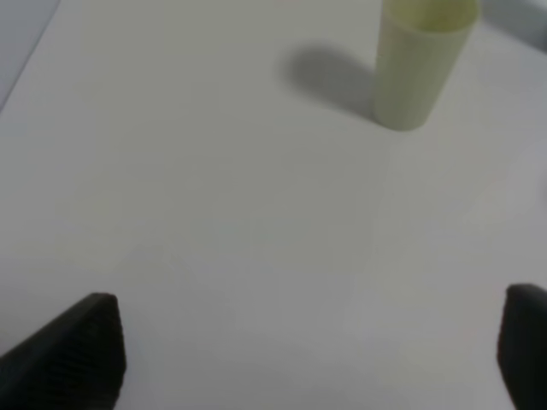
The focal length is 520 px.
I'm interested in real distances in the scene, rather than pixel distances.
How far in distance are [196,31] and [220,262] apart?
0.234m

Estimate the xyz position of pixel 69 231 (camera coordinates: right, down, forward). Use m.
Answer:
(-0.136, 0.015, 0.341)

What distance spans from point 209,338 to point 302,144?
0.544 ft

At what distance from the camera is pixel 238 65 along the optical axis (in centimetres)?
44.0

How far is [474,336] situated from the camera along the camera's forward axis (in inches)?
12.14

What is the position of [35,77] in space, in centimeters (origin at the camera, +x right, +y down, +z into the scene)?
(-19.9, -10.7, 42.9)

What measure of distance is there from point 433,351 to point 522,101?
0.234m

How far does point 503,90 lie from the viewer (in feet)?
1.407

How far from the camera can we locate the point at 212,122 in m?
0.405

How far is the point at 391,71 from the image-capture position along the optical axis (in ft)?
1.121

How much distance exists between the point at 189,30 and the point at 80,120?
13.1 cm

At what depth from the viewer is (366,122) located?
1.340 feet

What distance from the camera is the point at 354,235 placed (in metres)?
0.349

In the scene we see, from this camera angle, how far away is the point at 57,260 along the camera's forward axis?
12.88 inches

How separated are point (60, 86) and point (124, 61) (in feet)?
0.182

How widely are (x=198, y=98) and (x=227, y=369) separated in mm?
222

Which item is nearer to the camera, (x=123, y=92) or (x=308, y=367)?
(x=308, y=367)

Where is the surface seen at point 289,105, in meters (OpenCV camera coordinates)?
(0.009, -0.083, 0.416)

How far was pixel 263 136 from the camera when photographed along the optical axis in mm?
398

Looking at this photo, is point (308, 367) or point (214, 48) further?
point (214, 48)

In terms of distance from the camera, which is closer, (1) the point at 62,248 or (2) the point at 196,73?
(1) the point at 62,248
